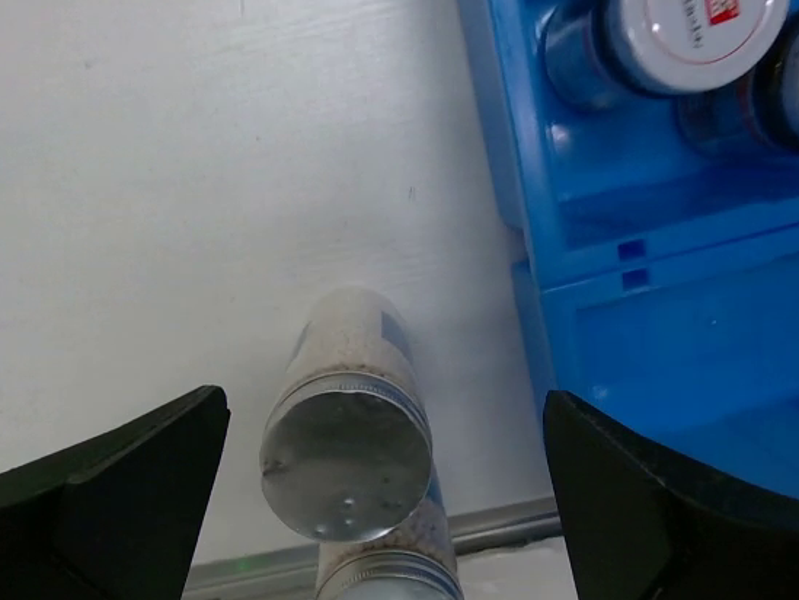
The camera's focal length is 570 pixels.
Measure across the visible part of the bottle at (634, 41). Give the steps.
Physical size ≈ 10.3 cm
Edge pixels: (545, 57), (784, 15)
Apparent size = √((784 - 545)² + (57 - 15)²) = 243 px
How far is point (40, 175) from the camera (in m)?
0.294
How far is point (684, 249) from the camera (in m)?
0.210
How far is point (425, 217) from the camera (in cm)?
31.1
